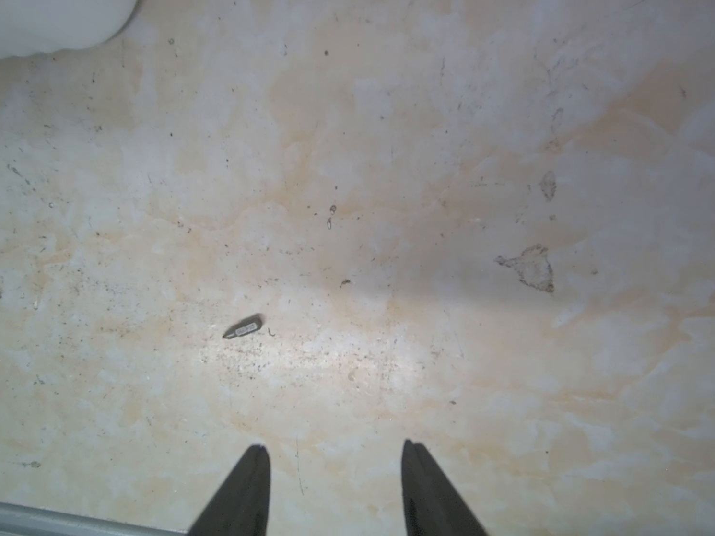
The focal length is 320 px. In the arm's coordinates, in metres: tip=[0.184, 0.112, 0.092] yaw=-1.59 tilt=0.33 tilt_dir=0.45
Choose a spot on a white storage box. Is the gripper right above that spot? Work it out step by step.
White storage box: at (12, 7)
Where the gripper would land: (370, 336)
Error right in the image: about -0.136 m
Error up in the image: about 0.132 m
Image right, in the arm's axes = (cos(yaw), sin(yaw)) = (cos(-1.59), sin(-1.59)) = (-0.019, -1.000)
Image up, in the arm's axes = (-sin(yaw), cos(yaw)) = (1.000, -0.019)
Move = error right * image right + error up * image up = -0.136 * (-0.019, -1.000) + 0.132 * (1.000, -0.019) = (0.135, 0.133) m
New position = tip + move = (0.184, 0.112) + (0.135, 0.133) = (0.319, 0.245) m
Length of the move = sqrt(0.135^2 + 0.133^2) = 0.190 m
Lined up (within 0.02 m)? 0.190 >= 0.02, so no
